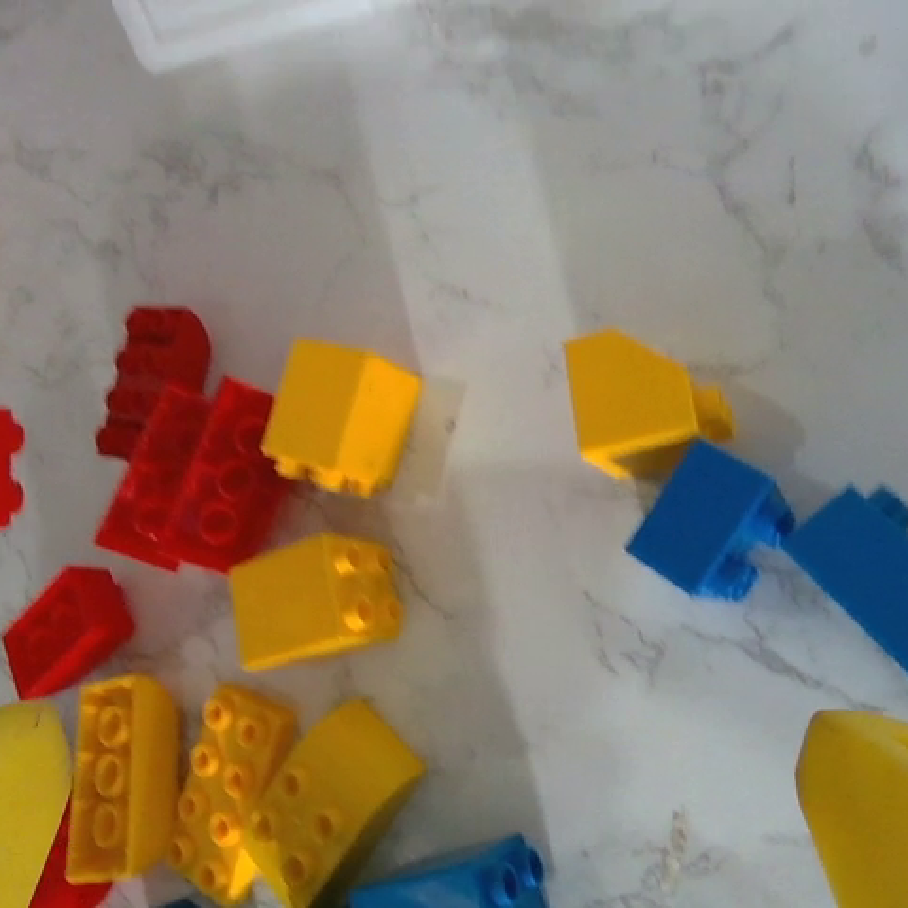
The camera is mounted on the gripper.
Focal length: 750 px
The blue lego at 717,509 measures 2.4 cm across.
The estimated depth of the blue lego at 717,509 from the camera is 16.5 cm.
